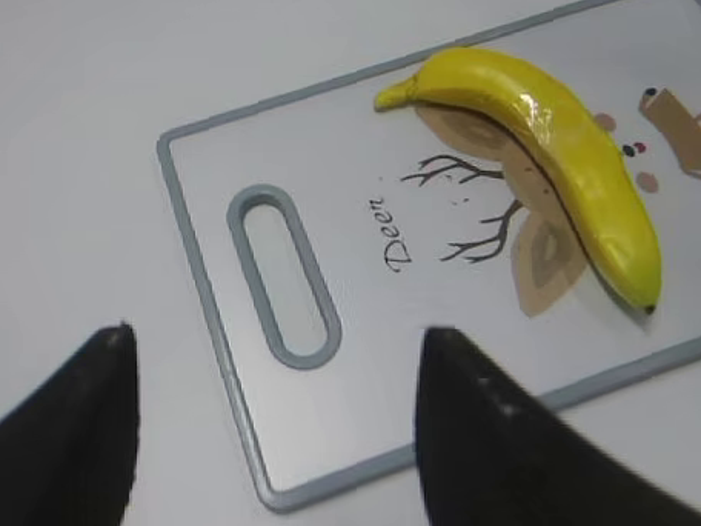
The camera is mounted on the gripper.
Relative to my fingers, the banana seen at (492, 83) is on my right.
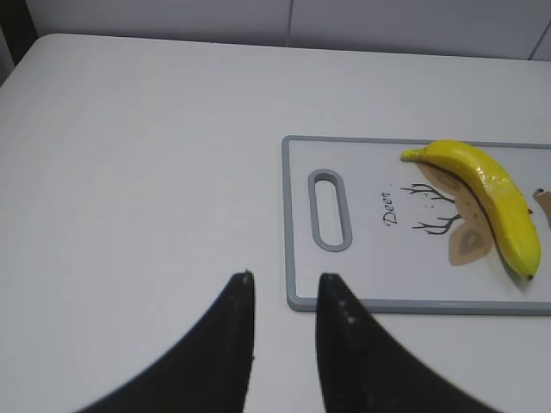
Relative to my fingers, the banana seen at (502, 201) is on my right.
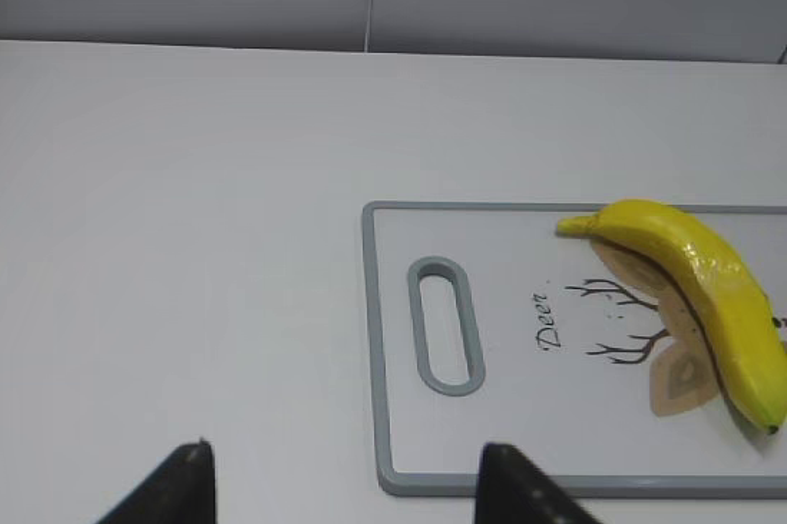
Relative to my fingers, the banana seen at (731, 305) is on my right.
